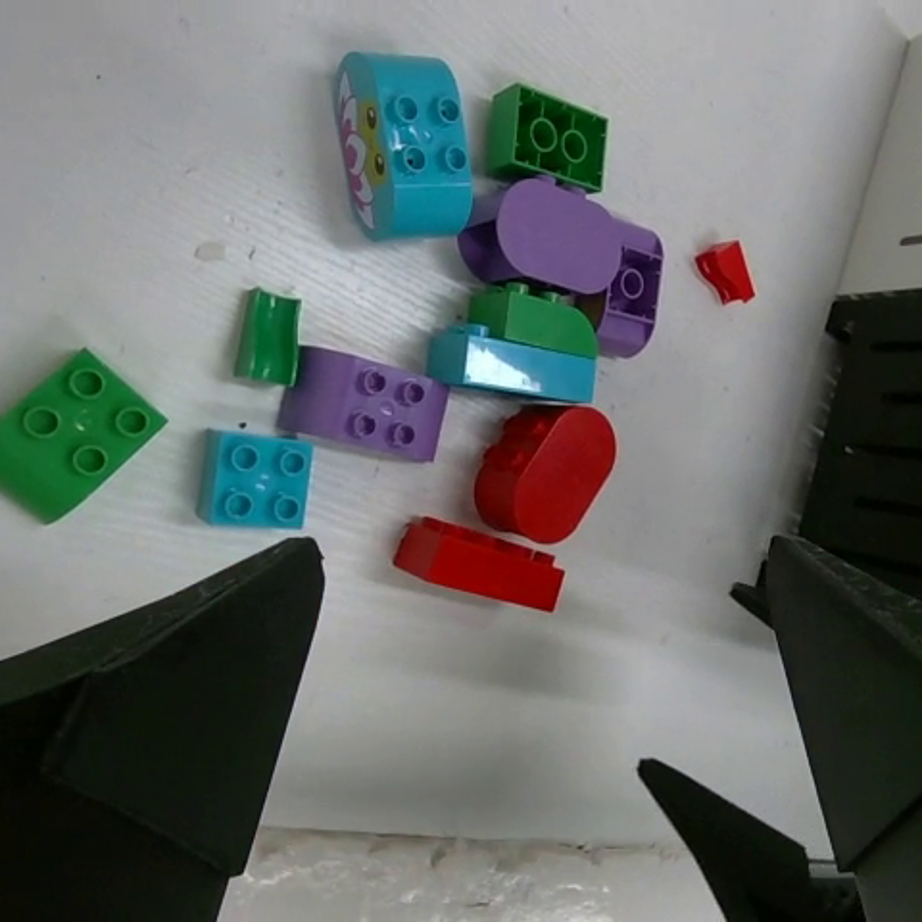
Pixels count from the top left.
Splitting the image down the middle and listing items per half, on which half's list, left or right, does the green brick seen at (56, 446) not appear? Right.
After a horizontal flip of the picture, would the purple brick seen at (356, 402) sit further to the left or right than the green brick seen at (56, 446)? Left.
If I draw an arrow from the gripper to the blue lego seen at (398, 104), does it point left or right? Left.
